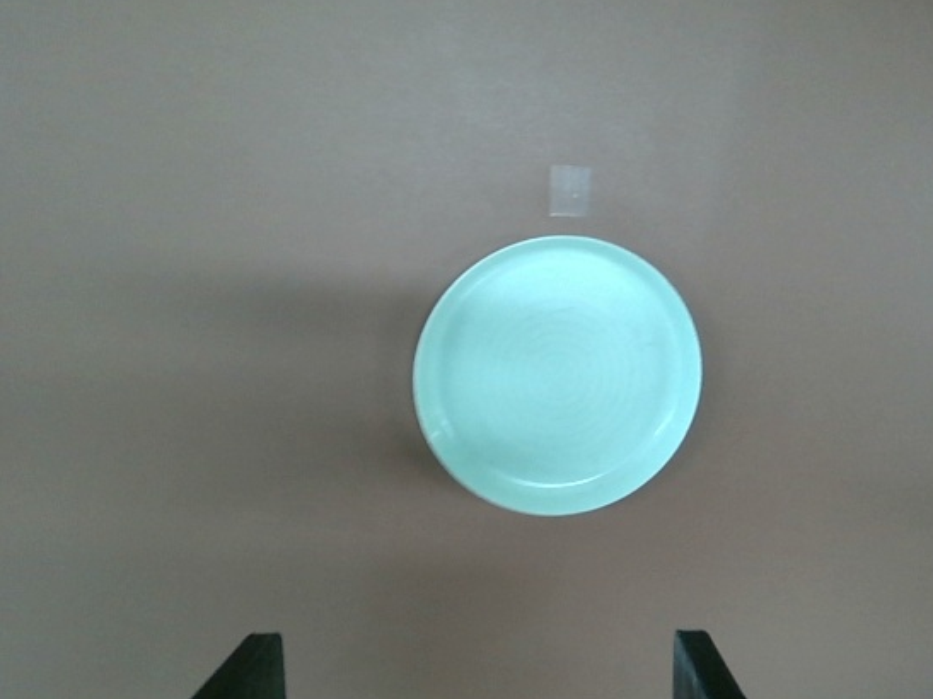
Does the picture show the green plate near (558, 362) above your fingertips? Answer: yes
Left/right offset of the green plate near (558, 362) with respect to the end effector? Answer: right 3.5 cm
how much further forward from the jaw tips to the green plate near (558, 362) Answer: about 27.6 cm
